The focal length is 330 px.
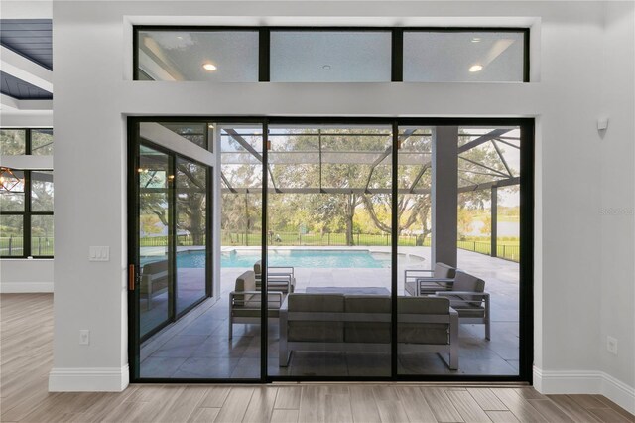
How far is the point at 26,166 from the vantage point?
21.4 ft

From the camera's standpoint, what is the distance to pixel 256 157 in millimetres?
3119

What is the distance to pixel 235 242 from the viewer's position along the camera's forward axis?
314cm

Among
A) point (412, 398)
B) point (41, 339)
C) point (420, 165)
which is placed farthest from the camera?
point (41, 339)

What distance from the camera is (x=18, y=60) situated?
4348 mm

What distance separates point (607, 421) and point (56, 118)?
521 centimetres

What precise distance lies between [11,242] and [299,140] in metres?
7.12

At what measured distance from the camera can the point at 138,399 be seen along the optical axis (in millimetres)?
2801

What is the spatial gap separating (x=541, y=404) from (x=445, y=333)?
88cm

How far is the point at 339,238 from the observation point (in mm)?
3166

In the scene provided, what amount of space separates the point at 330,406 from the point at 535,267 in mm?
2229

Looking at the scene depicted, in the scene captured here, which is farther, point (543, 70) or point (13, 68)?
point (13, 68)

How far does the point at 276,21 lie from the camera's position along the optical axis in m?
3.05

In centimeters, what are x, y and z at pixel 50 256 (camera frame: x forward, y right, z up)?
(665, -541, -91)

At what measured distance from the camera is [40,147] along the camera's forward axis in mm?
6617

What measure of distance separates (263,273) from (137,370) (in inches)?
58.6

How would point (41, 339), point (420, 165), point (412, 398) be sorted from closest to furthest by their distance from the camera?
1. point (412, 398)
2. point (420, 165)
3. point (41, 339)

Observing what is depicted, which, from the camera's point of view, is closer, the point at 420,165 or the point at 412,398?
the point at 412,398

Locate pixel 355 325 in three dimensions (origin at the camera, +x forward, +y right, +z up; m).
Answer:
(3.17, 0.37, -1.10)

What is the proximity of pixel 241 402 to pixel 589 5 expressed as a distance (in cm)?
462

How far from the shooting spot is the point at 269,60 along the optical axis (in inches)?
122

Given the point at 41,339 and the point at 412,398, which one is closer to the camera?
the point at 412,398

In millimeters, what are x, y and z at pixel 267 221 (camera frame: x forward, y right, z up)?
(3135, -478, -99)
